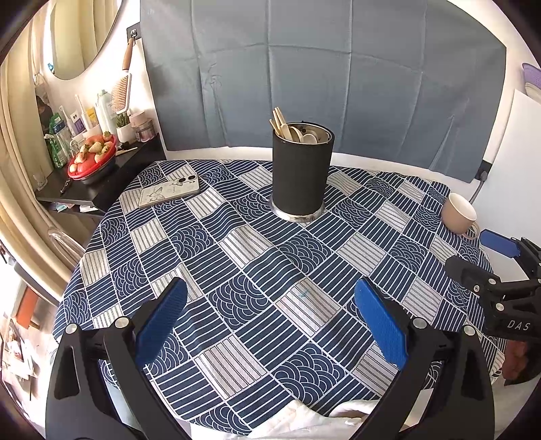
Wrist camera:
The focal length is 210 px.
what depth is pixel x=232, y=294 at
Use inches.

11.9

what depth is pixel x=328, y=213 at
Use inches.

16.6

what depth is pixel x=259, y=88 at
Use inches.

18.7

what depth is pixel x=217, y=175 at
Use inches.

20.1

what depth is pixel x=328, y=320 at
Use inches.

10.6

